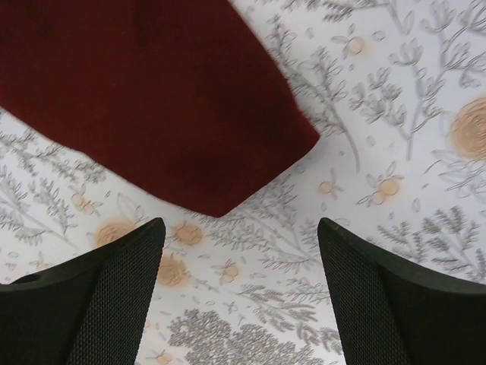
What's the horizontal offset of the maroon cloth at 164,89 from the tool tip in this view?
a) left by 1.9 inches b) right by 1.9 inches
a
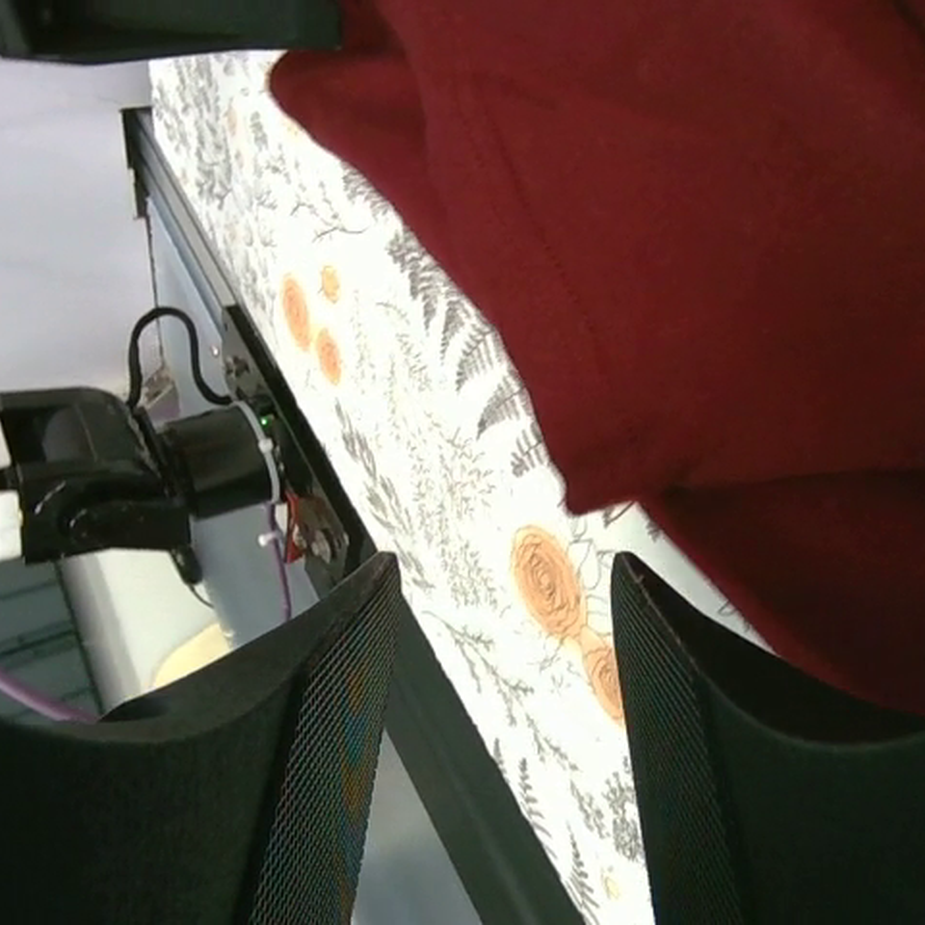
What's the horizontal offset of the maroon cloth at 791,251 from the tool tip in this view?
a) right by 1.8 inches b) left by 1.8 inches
a
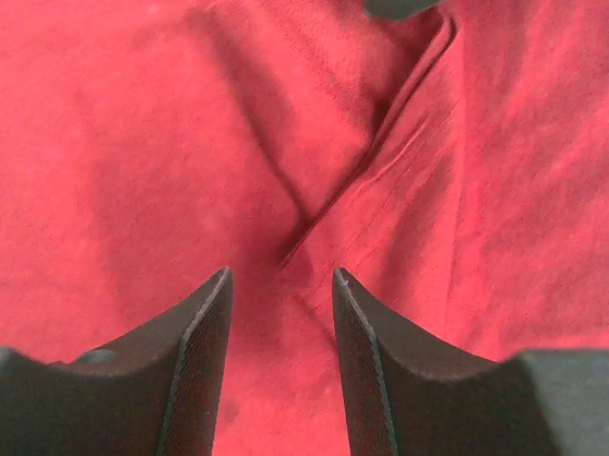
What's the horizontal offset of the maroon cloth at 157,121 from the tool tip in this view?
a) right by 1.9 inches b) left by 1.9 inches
b
